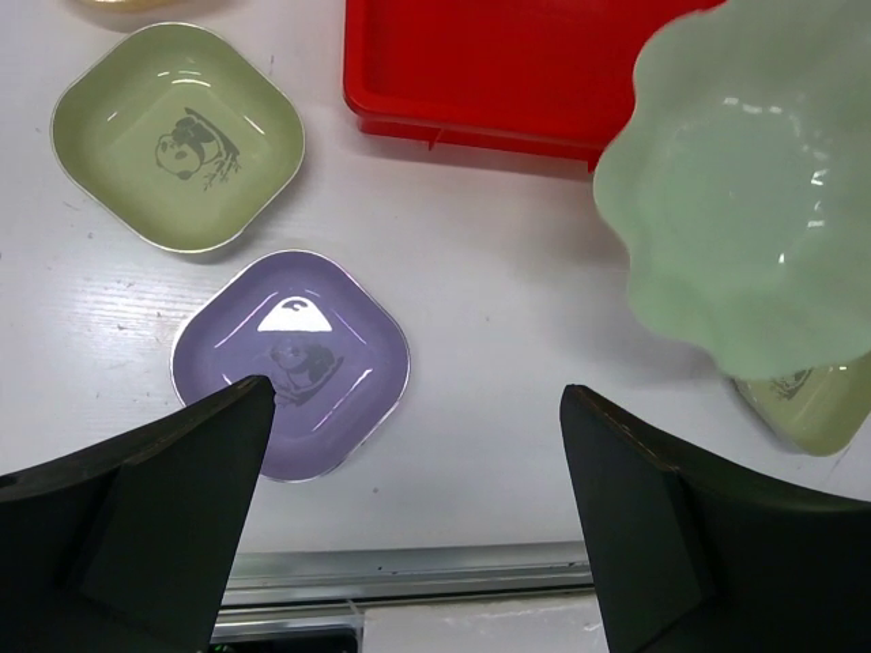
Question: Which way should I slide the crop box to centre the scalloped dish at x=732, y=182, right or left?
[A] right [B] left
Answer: A

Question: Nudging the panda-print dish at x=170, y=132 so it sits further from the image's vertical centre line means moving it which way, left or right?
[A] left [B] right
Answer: A

